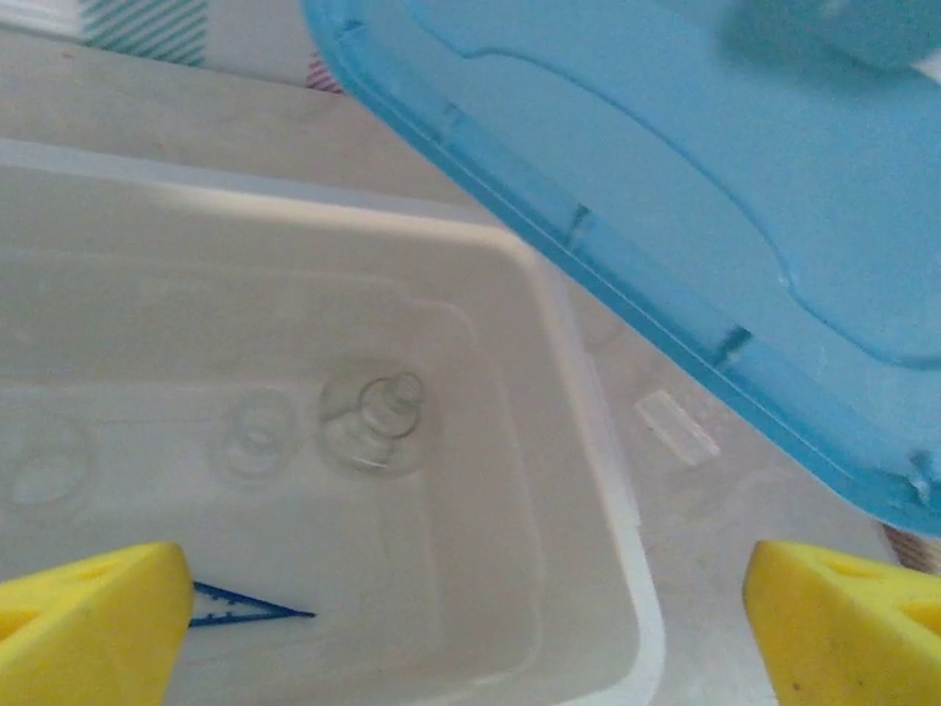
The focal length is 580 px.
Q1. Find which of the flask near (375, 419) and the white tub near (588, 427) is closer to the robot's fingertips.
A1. the white tub

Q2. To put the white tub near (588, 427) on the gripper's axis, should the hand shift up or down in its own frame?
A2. down

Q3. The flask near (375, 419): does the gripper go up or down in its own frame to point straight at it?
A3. down

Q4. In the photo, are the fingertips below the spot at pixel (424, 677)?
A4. no

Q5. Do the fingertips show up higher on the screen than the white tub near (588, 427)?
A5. no

